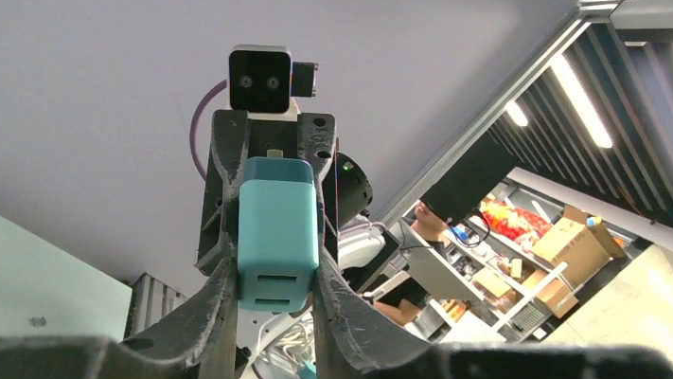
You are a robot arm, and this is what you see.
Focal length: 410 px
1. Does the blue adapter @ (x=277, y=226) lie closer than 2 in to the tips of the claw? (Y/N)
Y
